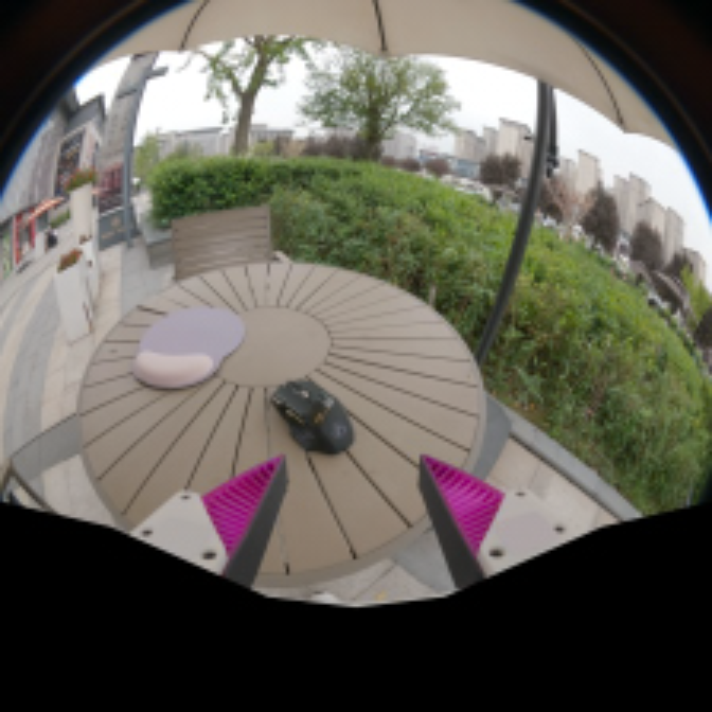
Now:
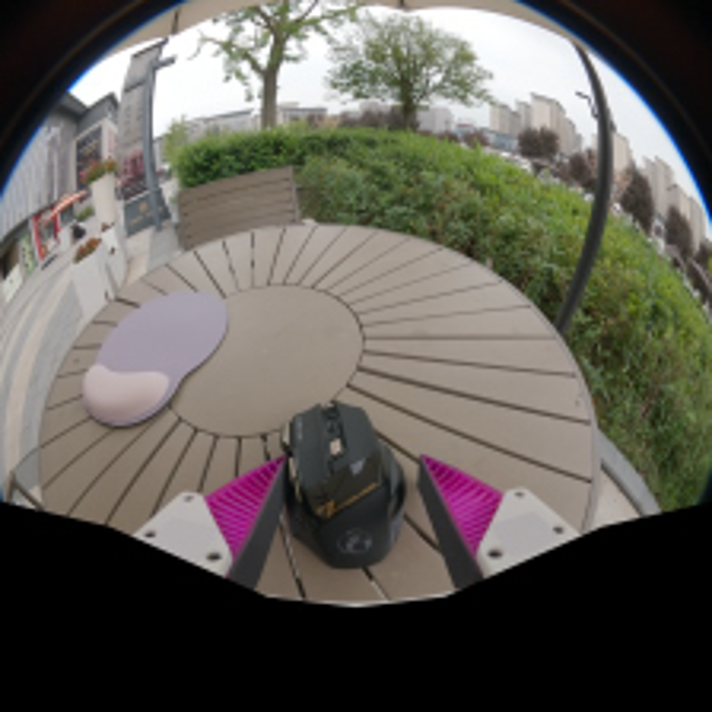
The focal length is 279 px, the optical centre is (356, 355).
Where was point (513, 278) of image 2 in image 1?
[454, 303]
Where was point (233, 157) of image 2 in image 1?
[206, 182]
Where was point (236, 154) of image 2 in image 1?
[210, 179]
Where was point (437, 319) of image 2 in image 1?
[376, 329]
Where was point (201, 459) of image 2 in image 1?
[243, 400]
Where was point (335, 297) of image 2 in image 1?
[312, 316]
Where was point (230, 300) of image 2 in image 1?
[242, 315]
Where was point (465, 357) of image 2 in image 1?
[393, 350]
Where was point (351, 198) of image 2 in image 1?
[312, 230]
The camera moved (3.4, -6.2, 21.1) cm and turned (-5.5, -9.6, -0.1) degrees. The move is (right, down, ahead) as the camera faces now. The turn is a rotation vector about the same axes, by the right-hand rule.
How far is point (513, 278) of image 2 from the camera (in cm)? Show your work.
Same point in image 1: (454, 303)
Lens distortion: too large to triangulate
Estimated depth ≈ 136.3 cm
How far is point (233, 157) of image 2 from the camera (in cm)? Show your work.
Same point in image 1: (206, 182)
Lens distortion: too large to triangulate
Estimated depth ≈ 246.3 cm
